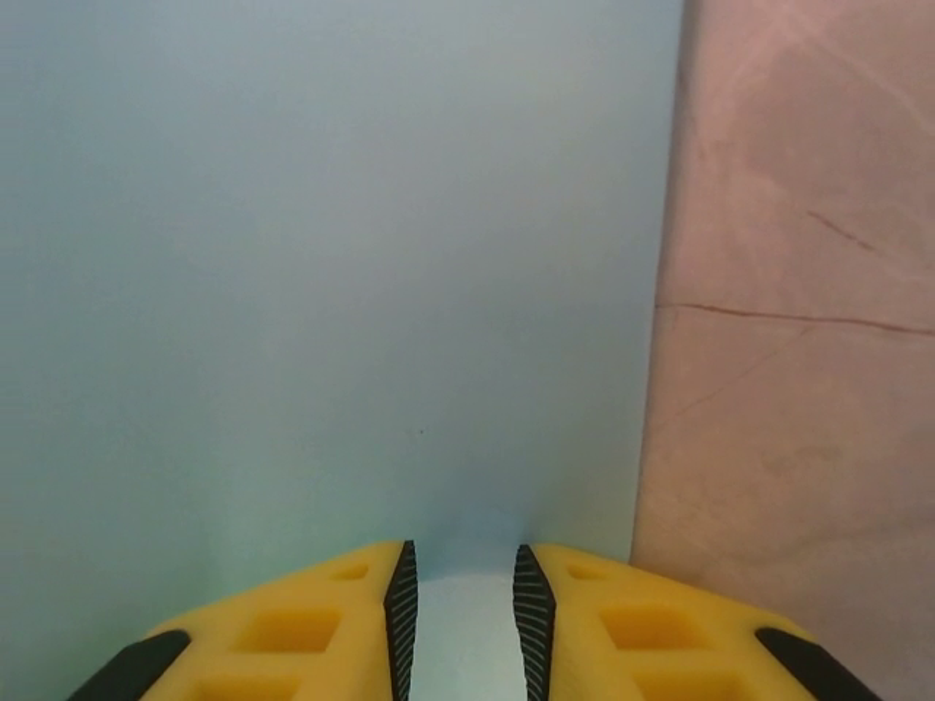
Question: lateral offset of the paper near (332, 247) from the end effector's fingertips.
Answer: 2.0 centimeters to the left.

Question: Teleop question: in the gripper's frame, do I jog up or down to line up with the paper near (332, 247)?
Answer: Up.

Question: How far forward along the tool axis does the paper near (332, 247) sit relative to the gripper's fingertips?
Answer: Around 1.2 centimeters.

